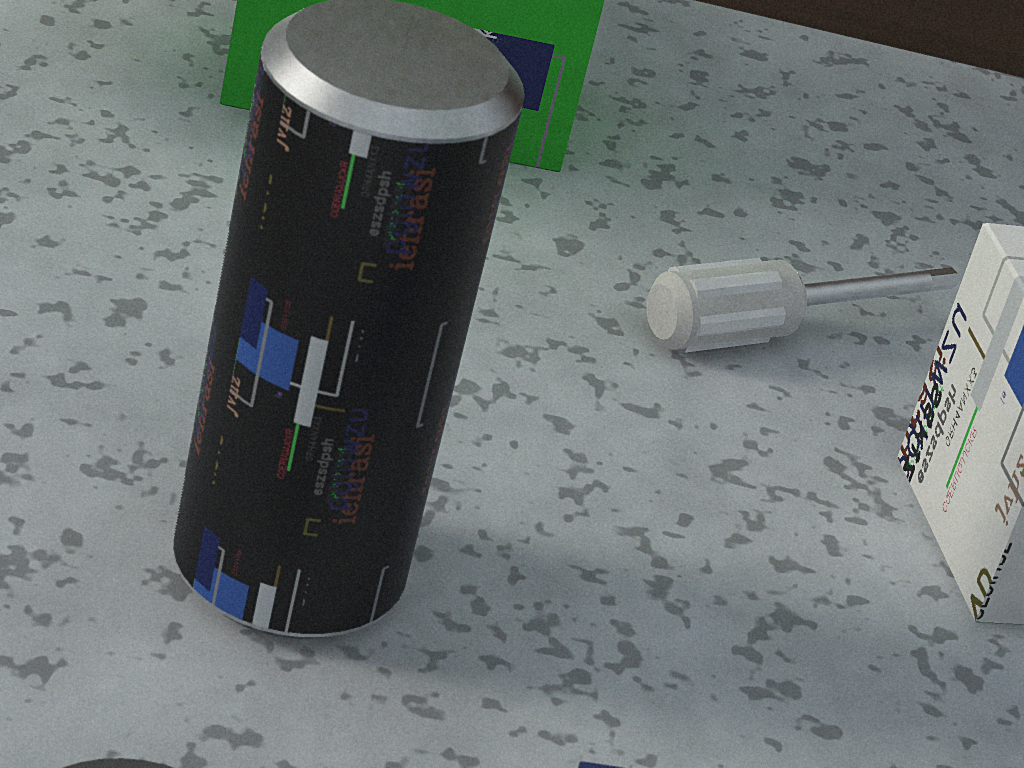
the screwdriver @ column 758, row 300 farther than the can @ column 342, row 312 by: 17.9 cm
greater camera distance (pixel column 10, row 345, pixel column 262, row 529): pixel column 10, row 345
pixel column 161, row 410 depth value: 63.5 cm
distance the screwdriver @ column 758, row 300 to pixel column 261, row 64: 22.2 cm
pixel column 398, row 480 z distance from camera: 55.5 cm
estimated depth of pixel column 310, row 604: 56.6 cm
